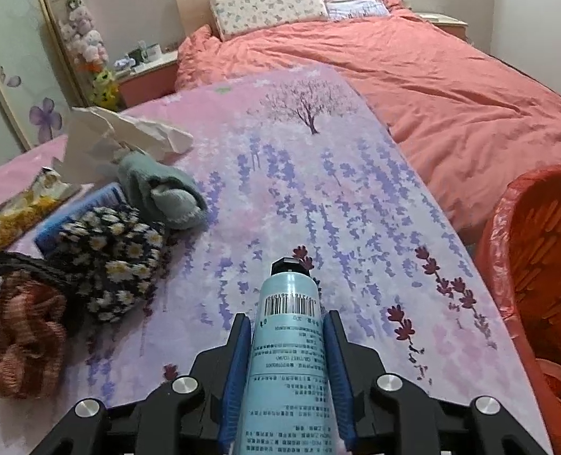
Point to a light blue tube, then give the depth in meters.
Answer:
[289, 374], 0.088 meters

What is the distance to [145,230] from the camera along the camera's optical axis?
174 millimetres

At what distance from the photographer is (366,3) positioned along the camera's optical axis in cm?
169.0

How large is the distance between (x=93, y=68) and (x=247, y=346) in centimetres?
229.2

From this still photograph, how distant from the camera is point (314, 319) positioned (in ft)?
0.36

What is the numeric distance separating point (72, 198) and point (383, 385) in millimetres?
313

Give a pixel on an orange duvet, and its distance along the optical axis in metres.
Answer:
(449, 98), 0.855 metres

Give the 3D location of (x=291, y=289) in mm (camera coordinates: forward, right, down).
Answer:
(120, 4, 23)

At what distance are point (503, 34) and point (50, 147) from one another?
3254mm

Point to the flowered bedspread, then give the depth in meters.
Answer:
(342,194), 0.215 meters

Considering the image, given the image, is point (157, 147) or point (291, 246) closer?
point (291, 246)

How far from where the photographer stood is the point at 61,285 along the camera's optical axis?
0.458 feet

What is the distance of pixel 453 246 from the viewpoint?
0.17 m

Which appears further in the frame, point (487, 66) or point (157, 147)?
point (487, 66)

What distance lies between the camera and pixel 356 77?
102.6 centimetres

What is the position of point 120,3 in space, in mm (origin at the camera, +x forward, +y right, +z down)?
(1599, -1057, -1490)

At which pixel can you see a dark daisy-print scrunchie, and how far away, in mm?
[119,257], 162 mm

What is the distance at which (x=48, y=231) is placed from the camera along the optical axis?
18.6cm

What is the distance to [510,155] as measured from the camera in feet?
1.99

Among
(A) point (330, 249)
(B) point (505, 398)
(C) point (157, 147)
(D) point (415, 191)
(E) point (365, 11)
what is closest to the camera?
(B) point (505, 398)

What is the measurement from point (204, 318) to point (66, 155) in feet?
0.67
